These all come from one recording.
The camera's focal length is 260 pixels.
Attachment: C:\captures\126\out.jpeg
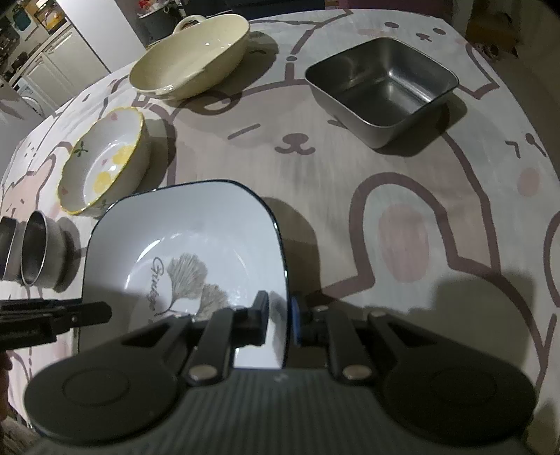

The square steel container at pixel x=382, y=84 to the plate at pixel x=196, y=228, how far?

0.245 m.

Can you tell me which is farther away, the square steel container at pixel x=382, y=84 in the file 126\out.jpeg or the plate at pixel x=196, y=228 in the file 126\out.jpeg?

The square steel container.

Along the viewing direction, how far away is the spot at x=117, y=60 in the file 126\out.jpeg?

1.466 m.

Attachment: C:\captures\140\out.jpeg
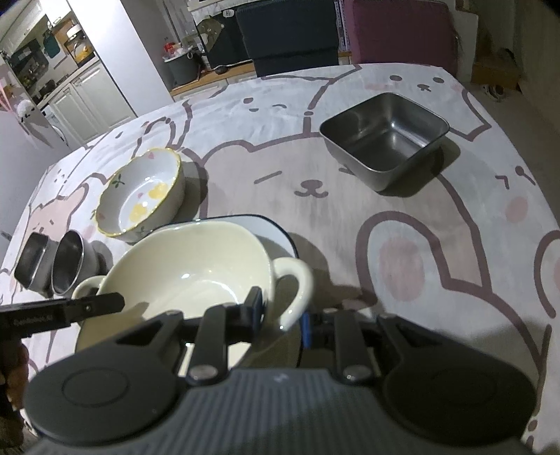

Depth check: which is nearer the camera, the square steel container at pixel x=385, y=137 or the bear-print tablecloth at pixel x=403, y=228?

The bear-print tablecloth.

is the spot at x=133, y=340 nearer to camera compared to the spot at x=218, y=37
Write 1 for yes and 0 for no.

1

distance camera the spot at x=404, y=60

1.289 m.

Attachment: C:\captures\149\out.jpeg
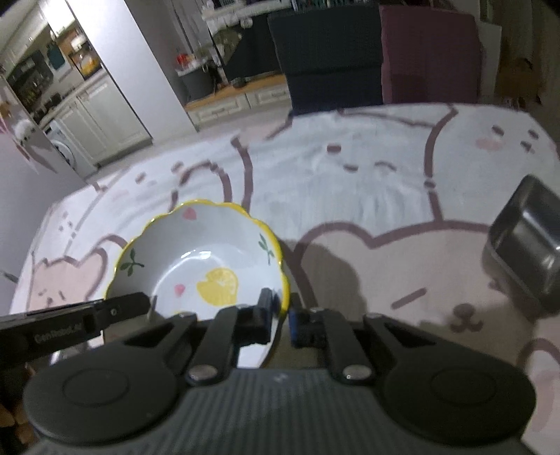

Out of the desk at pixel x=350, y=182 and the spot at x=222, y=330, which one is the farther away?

The desk at pixel x=350, y=182.

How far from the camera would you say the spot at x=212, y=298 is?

0.166 m.

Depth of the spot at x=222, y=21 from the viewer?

1.254 m.

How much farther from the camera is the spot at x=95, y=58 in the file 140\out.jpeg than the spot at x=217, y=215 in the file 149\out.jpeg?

1.170 m.

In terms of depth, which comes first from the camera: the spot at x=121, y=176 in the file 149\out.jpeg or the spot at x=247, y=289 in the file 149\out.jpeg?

The spot at x=247, y=289 in the file 149\out.jpeg.

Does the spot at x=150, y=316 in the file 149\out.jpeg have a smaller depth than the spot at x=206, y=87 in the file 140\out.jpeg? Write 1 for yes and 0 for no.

1

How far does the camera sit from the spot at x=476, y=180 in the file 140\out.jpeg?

0.227 m.

